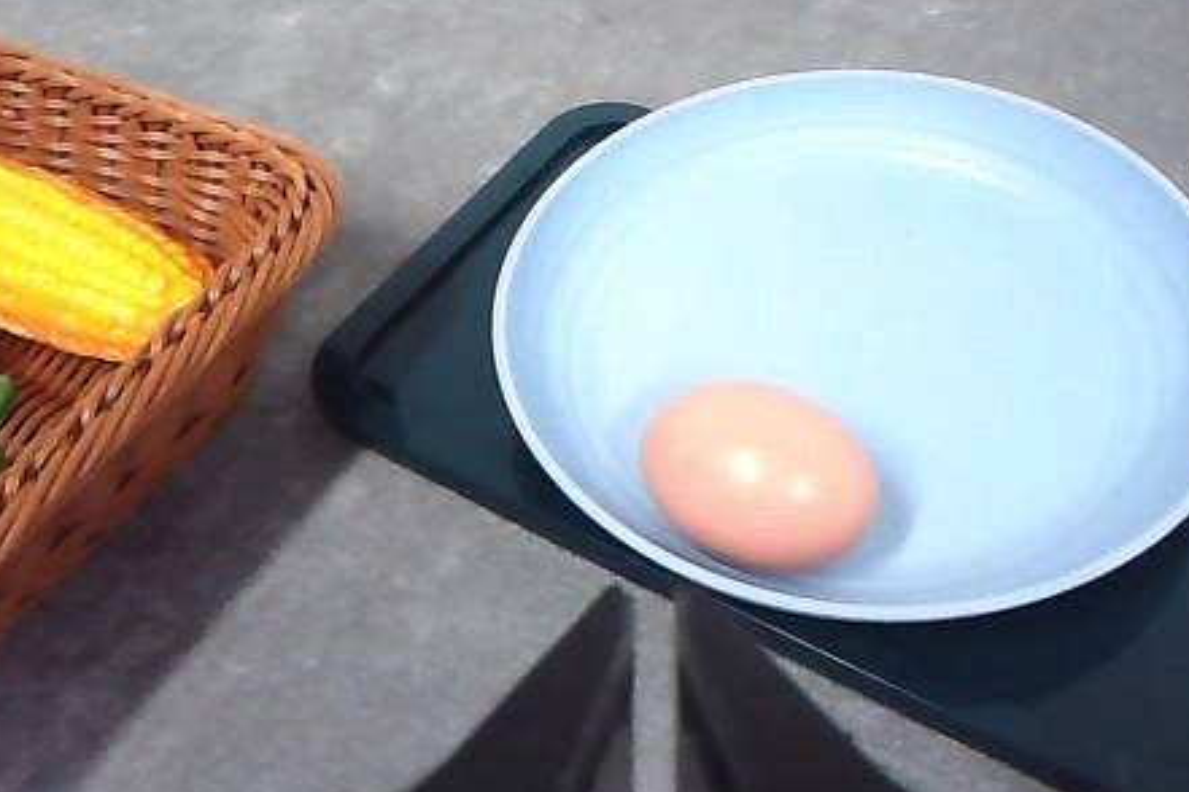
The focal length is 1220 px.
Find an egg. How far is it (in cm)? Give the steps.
Position in the image: (753, 467)
Endpoints: (650, 421), (867, 529)
Size in the image = √((867 − 650)² + (529 − 421)²) = 242 px
True size ≈ 5.7 cm
Depth = focal length × true size / size in the image = 1220 × 5.7 / 242 = 28.7 cm
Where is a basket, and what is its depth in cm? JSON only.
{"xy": [95, 432], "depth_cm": 26.4}
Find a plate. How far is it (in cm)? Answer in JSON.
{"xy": [928, 251], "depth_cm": 36.9}
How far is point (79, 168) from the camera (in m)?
0.368
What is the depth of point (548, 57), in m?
0.467
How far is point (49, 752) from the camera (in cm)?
27.9
